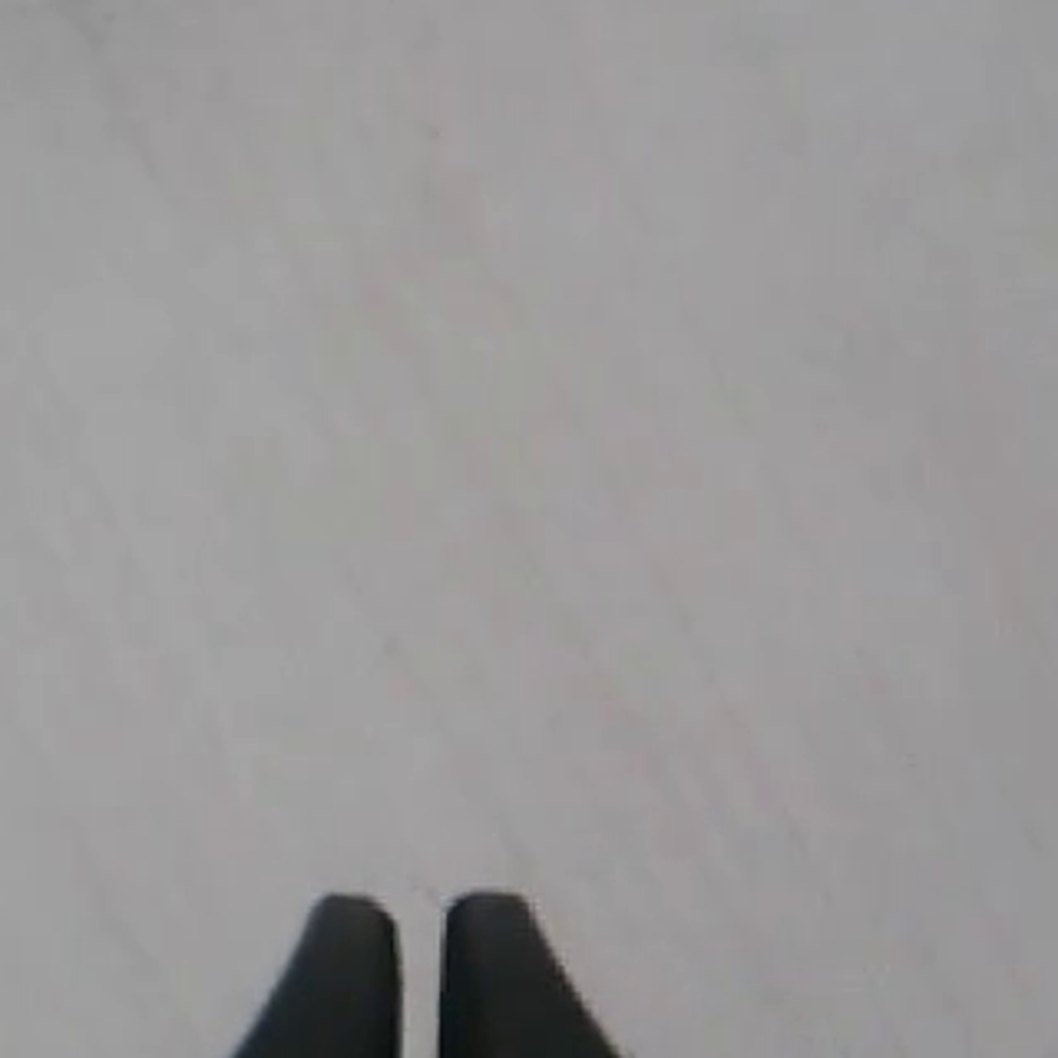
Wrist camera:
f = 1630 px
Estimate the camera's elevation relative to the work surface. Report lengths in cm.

~15.9 centimeters.

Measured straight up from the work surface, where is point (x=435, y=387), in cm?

~0.0 centimeters.

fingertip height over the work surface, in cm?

~4.4 centimeters.

